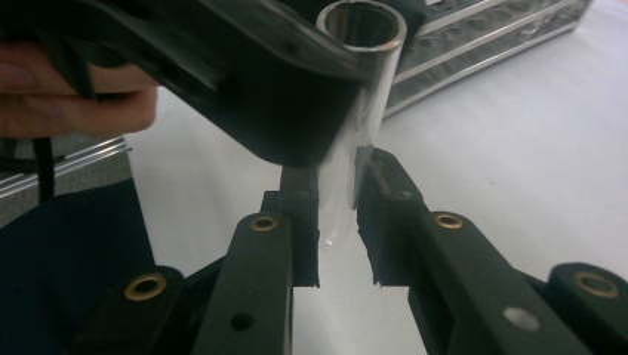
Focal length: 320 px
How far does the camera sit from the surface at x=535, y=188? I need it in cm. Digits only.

20.7

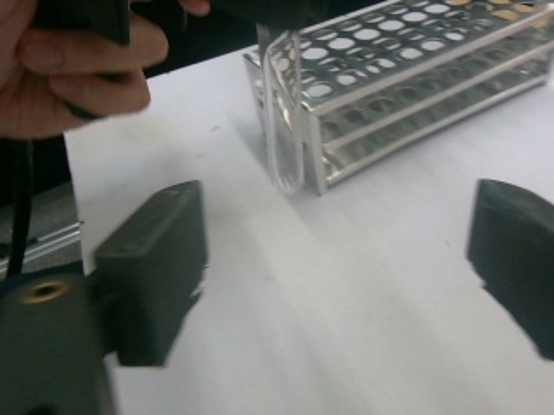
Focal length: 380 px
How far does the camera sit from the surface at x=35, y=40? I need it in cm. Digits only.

19.1

